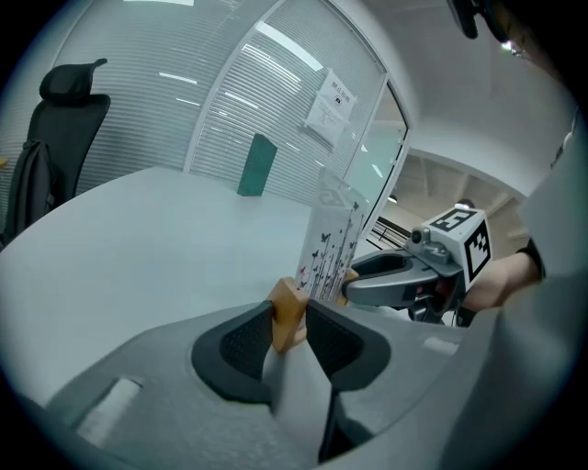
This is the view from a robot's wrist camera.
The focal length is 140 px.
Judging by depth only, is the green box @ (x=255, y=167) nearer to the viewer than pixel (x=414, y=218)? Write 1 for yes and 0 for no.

1

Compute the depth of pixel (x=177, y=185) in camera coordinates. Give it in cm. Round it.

About 37 centimetres

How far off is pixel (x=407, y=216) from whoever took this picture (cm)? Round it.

About 443 centimetres

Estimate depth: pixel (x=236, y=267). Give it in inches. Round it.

About 7 inches

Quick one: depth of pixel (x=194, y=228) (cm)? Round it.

About 22 centimetres

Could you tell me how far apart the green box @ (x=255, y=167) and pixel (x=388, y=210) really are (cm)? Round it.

About 593 centimetres

